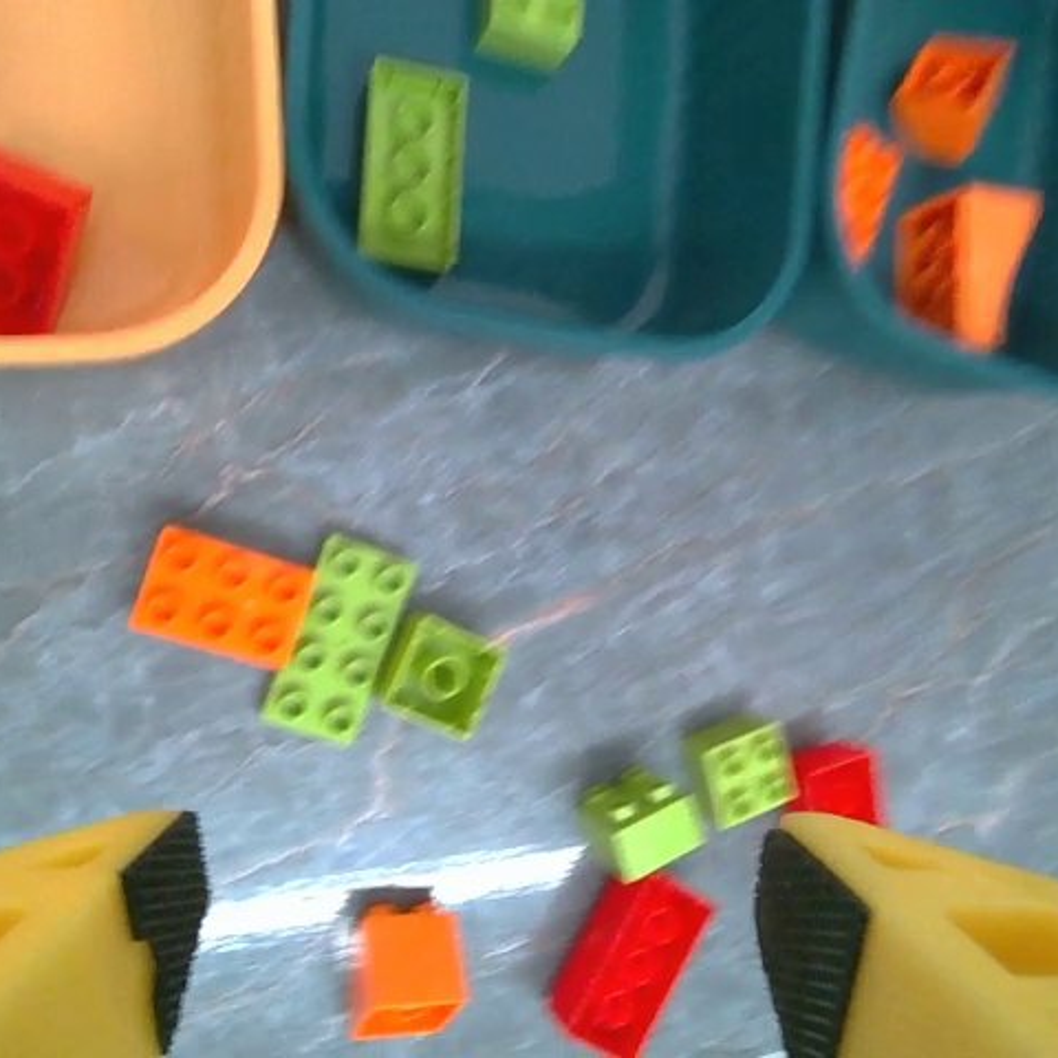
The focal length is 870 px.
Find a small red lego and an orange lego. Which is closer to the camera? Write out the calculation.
Small red lego: pixel (644, 926), depth ≈ 30.7 cm
Orange lego: pixel (219, 596), depth ≈ 26.2 cm
Comparison: 26.2 < 30.7
Answer: orange lego
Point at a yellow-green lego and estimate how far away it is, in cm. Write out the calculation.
Pixel: (640, 821)
Endpoints: (594, 846), (689, 796)
Size in pixels = √((689 - 594)² + (846 - 796)²) = 107 px
True size ≈ 3.9 cm
Distance = focal length · true size / size in pixels = 870 · 3.9 / 107 = 31.7 cm
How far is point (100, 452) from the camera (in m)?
0.27
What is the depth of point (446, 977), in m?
0.28
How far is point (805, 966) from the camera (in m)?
0.08
